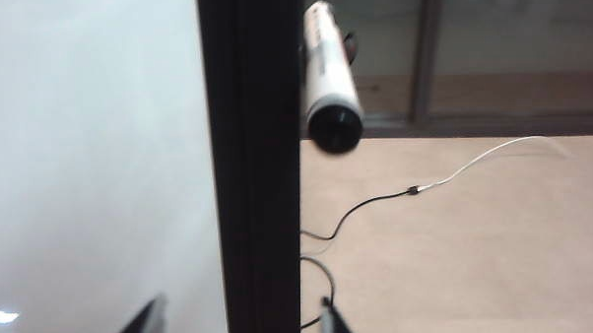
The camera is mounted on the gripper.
Along the gripper's axis, how far is the marker pen at (331,86) ahead of the jaws?
Answer: 5.5cm
Left/right offset of the marker pen at (331,86) with respect to the end effector?
Answer: Right 2.1cm
